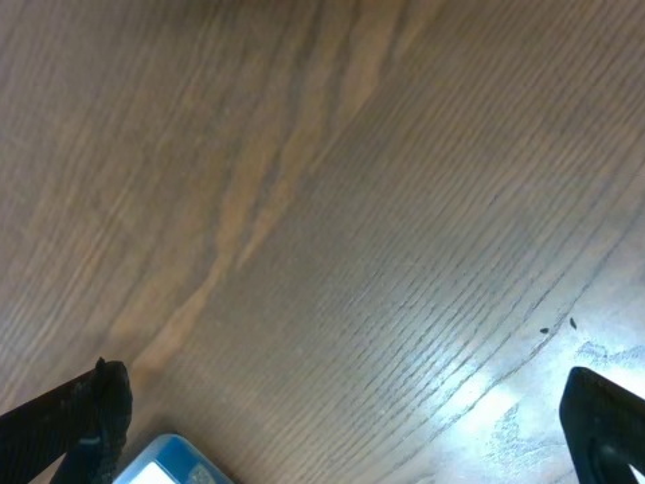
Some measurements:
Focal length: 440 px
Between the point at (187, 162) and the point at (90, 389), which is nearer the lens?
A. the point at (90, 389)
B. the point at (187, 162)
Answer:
A. the point at (90, 389)
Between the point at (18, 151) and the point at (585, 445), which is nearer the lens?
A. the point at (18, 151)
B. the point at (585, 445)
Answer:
B. the point at (585, 445)
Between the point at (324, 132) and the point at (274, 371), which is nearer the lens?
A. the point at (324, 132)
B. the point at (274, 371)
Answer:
A. the point at (324, 132)
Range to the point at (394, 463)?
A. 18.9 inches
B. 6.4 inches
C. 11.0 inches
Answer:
C. 11.0 inches
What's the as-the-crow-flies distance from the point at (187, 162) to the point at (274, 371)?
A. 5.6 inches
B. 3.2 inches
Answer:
A. 5.6 inches
